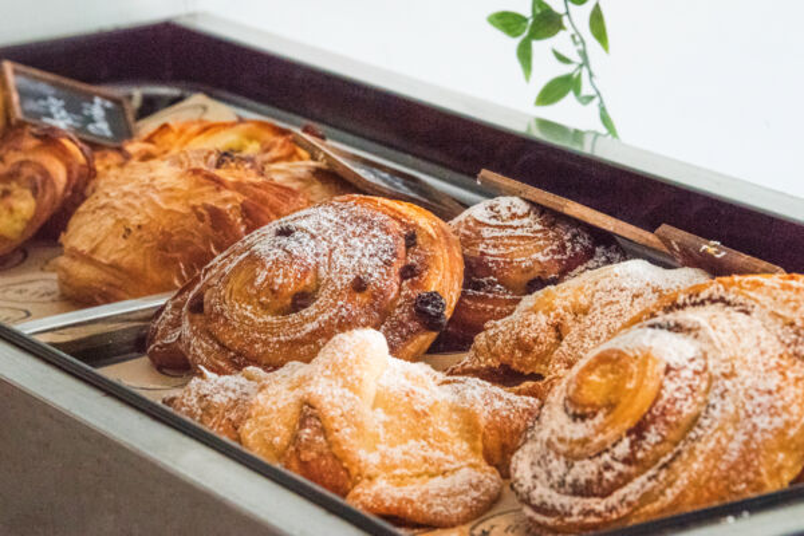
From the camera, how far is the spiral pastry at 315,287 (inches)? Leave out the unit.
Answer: 23.2
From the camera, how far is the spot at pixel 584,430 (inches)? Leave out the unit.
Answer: 18.6
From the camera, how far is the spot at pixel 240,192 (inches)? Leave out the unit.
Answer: 28.1
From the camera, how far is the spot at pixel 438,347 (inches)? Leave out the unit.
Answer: 23.8
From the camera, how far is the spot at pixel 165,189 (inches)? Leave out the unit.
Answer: 28.4
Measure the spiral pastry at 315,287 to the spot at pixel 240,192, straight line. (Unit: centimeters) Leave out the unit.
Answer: 13.6
